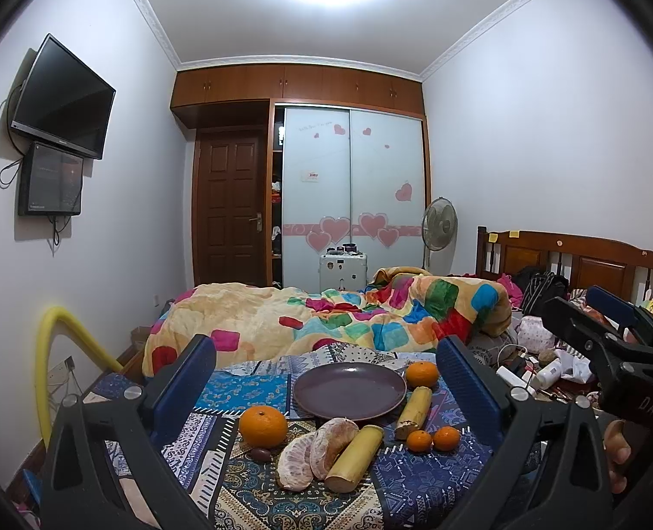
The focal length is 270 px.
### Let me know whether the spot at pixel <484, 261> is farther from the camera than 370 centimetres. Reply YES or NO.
NO

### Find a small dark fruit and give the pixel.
<261, 453>

